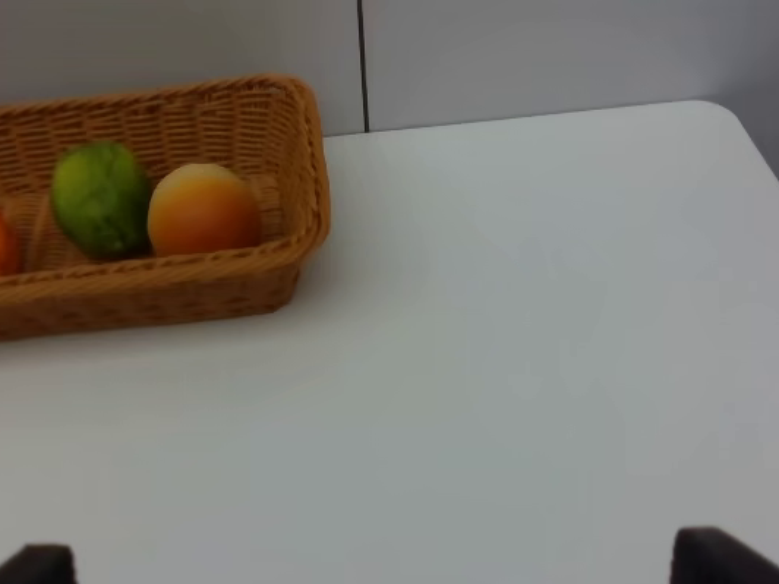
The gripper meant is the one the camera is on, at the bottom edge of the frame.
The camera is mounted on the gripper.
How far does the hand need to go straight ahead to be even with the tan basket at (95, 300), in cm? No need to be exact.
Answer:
39cm
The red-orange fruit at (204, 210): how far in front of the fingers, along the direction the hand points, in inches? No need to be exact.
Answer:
16in
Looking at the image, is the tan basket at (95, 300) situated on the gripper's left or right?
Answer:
left
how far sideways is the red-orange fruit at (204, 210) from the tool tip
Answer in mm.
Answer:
74mm left
